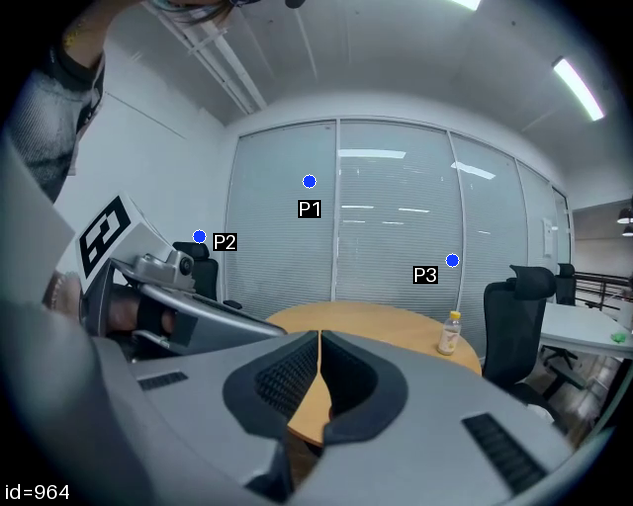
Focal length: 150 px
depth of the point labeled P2 1265 mm
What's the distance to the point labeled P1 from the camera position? 1194 mm
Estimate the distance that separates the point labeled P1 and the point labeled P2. 1205 mm
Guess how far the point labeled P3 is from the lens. 980 mm
